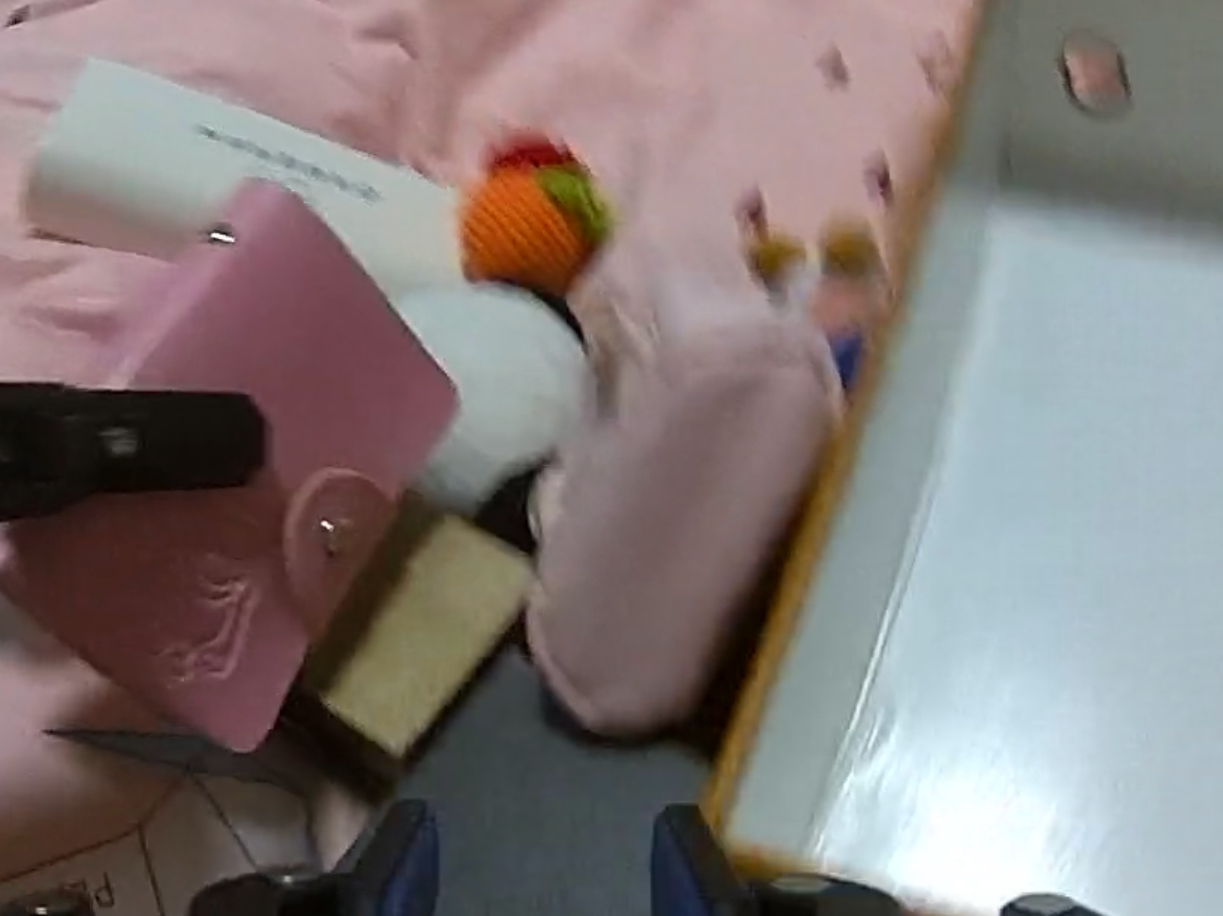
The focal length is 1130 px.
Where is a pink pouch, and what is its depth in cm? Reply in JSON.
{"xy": [670, 505], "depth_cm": 21.0}
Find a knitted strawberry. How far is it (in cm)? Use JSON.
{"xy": [537, 215], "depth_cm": 33.9}
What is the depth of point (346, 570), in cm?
23.6
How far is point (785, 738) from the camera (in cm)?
20.0
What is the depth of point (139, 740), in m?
0.228
